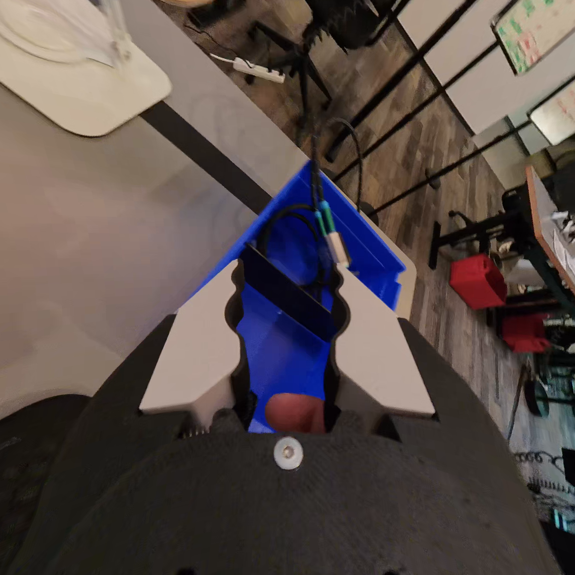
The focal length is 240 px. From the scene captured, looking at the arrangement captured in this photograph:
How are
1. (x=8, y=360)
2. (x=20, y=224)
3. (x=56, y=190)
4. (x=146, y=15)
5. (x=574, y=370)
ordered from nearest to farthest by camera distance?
(x=8, y=360) < (x=20, y=224) < (x=56, y=190) < (x=146, y=15) < (x=574, y=370)

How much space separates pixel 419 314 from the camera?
1846 millimetres

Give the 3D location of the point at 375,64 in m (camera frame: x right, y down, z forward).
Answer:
(0.903, -2.302, 2.487)

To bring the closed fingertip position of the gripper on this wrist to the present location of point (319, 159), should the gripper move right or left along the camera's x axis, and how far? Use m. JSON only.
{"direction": "right", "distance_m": 0.224}

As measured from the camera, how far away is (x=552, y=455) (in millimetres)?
2579

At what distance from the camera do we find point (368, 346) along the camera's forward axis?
79mm

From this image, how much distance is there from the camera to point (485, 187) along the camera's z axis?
11.491ft

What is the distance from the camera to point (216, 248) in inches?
12.66

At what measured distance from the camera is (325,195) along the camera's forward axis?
33.1 centimetres

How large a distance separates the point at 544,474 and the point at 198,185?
3.812 meters

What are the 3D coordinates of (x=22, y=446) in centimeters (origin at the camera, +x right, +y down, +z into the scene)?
(-20.1, 12.1, 18.3)

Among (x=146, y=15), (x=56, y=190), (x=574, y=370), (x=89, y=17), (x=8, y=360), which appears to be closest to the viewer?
(x=8, y=360)

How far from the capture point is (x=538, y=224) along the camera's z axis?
4.939 feet

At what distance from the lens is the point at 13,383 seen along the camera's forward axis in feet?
0.653

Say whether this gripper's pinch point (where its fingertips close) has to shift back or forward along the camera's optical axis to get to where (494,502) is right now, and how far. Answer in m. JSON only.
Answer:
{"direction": "back", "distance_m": 0.106}

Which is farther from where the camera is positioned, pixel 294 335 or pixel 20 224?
pixel 294 335

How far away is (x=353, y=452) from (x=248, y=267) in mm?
257

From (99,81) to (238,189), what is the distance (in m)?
0.195

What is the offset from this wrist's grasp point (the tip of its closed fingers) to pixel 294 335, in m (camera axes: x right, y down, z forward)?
(0.010, 0.085, 0.197)

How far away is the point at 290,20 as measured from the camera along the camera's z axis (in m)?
1.855

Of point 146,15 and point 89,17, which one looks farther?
point 146,15

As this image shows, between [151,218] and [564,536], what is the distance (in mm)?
1604

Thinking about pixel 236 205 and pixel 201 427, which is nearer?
pixel 201 427

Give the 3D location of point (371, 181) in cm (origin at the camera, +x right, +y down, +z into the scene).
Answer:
(68.0, -85.7, 194.7)

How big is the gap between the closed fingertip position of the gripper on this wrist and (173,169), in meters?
0.262

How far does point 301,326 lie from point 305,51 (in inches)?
70.09

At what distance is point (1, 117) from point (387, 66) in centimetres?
357.5
